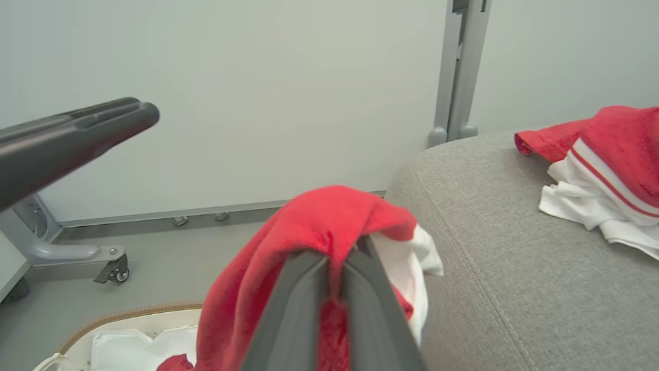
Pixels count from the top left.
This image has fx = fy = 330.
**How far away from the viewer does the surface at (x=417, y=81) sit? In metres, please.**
0.656

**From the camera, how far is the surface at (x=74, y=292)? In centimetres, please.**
69.9

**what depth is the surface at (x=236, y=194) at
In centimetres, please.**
77.7

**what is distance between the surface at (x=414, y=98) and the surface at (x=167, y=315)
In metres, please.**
0.598

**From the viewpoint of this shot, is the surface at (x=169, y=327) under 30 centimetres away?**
no

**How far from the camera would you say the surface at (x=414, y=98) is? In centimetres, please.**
67.5

